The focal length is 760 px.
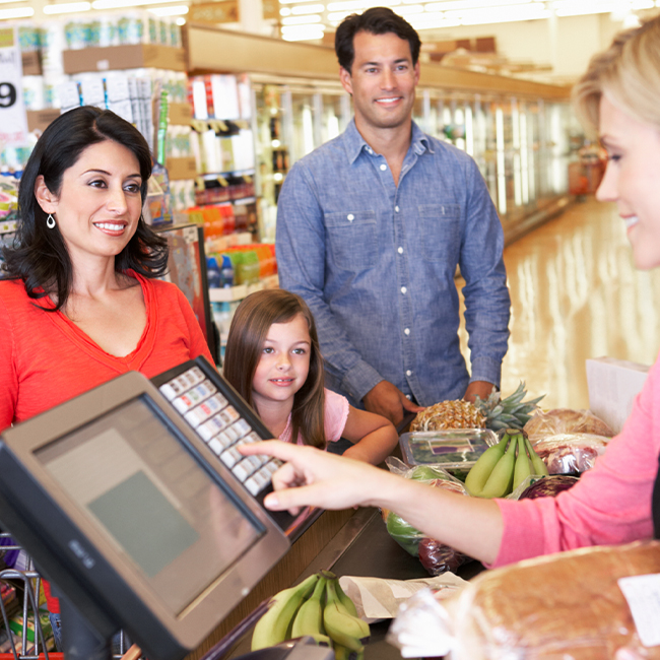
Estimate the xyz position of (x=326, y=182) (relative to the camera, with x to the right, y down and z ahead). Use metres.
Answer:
(-0.01, -0.51, 2.64)

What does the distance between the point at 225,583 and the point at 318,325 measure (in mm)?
1839

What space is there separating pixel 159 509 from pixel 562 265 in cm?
993

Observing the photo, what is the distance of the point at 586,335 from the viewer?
6496 mm

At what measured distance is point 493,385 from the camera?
8.51 ft

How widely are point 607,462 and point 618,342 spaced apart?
5443 mm

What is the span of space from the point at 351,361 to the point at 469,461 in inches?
30.9

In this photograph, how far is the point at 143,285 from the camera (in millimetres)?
1884

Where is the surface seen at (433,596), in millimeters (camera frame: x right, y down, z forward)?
(103, 267, 758)

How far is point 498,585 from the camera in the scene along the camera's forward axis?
72cm

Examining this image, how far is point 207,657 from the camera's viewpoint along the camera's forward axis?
38.4 inches

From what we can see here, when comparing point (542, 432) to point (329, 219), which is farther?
point (329, 219)

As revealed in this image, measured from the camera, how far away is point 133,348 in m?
1.73

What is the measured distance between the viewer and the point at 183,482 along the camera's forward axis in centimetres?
79

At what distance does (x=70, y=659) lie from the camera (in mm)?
891

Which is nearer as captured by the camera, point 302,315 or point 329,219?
point 302,315

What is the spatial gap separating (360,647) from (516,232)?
1275 cm

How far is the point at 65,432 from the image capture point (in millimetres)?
707

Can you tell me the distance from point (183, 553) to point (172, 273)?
221 centimetres

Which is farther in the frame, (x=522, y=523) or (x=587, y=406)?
(x=587, y=406)

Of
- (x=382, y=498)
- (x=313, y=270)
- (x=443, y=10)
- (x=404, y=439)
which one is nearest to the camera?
(x=382, y=498)

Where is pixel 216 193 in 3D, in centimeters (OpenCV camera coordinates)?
(-84, -102, 564)

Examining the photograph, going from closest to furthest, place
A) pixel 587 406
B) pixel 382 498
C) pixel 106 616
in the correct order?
pixel 106 616
pixel 382 498
pixel 587 406
